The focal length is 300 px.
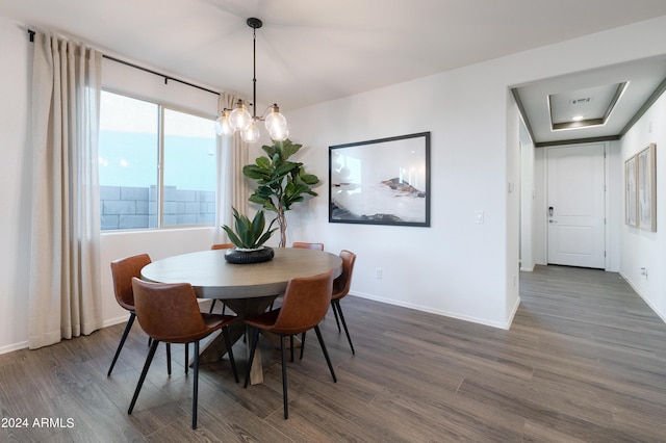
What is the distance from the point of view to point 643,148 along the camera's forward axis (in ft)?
12.5

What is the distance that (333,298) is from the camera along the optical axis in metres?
2.31

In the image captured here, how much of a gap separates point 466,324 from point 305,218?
2.53 m

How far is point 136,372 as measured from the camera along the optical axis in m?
2.08

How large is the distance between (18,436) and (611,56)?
4621 mm

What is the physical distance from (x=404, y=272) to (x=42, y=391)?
3.17 m

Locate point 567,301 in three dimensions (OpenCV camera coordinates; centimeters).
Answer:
(293, 100, 374)

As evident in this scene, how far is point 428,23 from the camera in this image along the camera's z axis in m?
2.39

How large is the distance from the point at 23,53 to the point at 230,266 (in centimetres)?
252

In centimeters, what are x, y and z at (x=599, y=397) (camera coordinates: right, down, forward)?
(162, 107, 182)

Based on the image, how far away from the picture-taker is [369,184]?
12.4 feet

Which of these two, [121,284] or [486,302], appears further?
[486,302]

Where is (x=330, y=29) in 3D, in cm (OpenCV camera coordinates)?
(-2, -159, 249)

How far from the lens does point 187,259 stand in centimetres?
236

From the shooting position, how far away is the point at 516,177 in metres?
3.69

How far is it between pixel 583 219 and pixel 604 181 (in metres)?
0.77

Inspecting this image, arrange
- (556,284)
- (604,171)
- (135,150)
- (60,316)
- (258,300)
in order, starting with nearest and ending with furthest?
(258,300), (60,316), (135,150), (556,284), (604,171)

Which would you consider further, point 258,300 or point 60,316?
point 60,316

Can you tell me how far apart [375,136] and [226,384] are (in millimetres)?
3015

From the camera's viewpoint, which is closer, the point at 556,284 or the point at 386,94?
the point at 386,94

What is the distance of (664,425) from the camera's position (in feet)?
5.17

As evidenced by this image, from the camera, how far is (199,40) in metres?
2.67

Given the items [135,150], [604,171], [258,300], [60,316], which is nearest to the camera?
[258,300]
